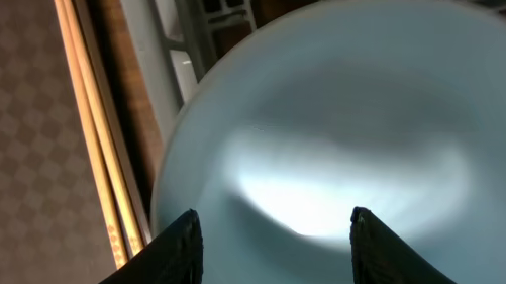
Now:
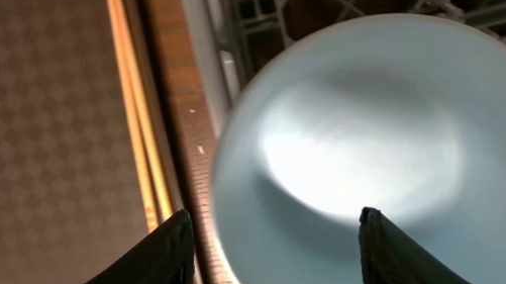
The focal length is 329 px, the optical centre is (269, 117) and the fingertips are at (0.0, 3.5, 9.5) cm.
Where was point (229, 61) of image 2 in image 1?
[186, 61]
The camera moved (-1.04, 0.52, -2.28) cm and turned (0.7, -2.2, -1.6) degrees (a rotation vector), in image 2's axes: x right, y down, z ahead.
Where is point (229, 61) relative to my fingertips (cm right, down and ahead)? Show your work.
Match in image 1: (186, 61)
Lens distortion: small
Without the rotation = (186, 61) rotated by (-0.7, 2.2, 1.6) degrees = (201, 64)
Parallax in x = 201 - 229 = -28 px
Pixels from centre = 201 - 269 = -68 px
Depth = (focal length × move right - pixels from centre × move ahead) / parallax = (329 × (-1.04) - (-68) × (-2.28)) / (-28) = (-342.16 - 155.04) / (-28) = -497.2 / (-28) = 17.8 cm
Right of the camera = (x - centre x) × depth / focal length = (229 - 269) × 17.8 / 329 = -2.2 cm
Down from the camera = (y - centre y) × depth / focal length = (61 - 117) × 17.8 / 329 = -3.0 cm
Offset = (right, down, depth) - fingertips = (-2.2, -3.0, 17.8) - (0.0, 3.5, 9.5) = (-2.2, -6.5, 8.3) cm
Between the fingers? no
